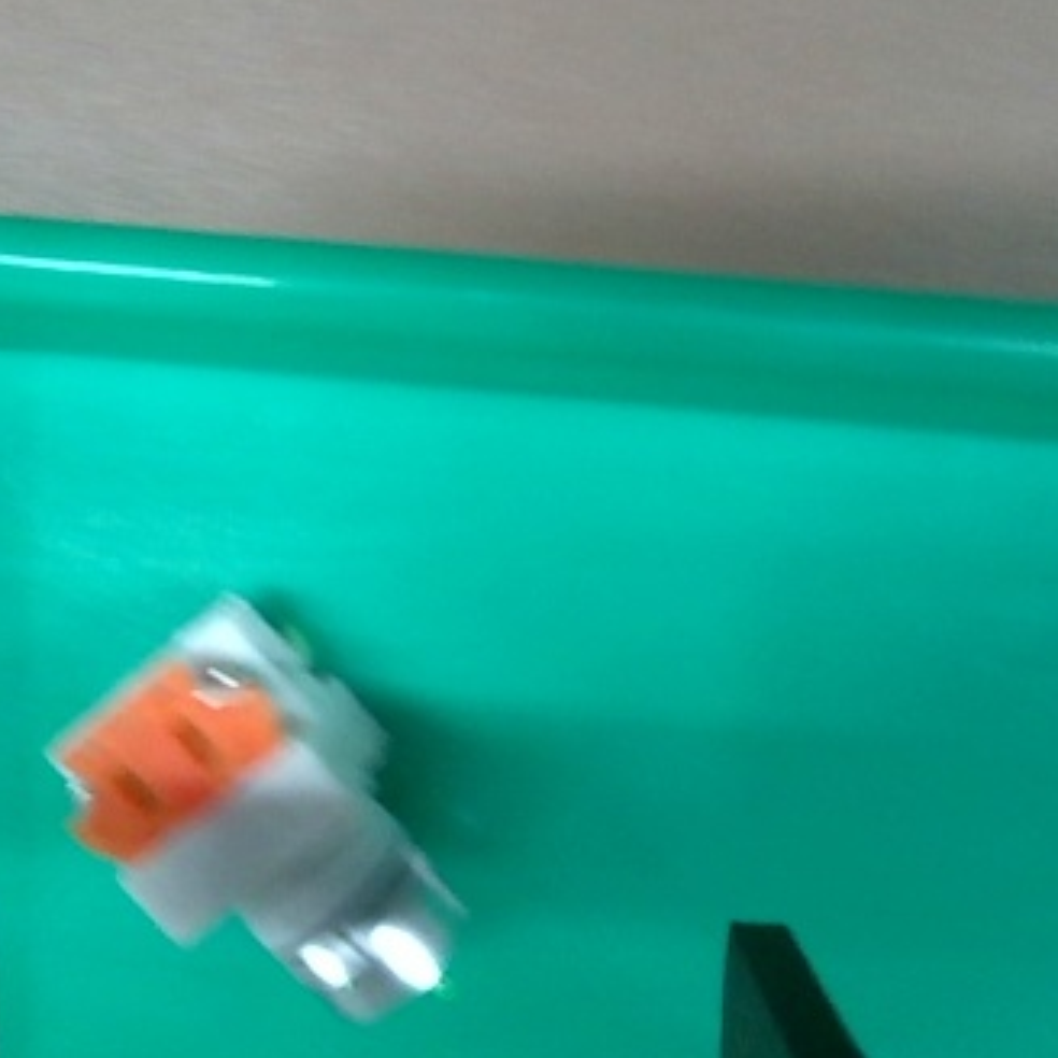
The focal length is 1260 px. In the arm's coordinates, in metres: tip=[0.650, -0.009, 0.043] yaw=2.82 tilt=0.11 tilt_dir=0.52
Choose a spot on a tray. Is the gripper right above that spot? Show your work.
Tray: pixel (943, 572)
Where the gripper would land: (377, 915)
Gap right in the picture ≈ 0.088 m
Gap up in the picture ≈ 0.047 m
Picture right, in the arm's axes = (cos(yaw), sin(yaw)) = (cos(2.82), sin(2.82)) = (-0.949, 0.316)
Picture up, in the arm's axes = (-sin(yaw), cos(yaw)) = (-0.316, -0.949)
Move = gap right × picture right + gap up × picture up = 0.088 × (-0.949, 0.316) + 0.047 × (-0.316, -0.949) = (-0.098, -0.017) m
New position = tip + move = (0.650, -0.009) + (-0.098, -0.017) = (0.552, -0.026) m
Length of the move = √((-0.098)² + (-0.017)²) = 0.099 m
Lined up (within 0.02 m)? 0.099 ≥ 0.02, so no
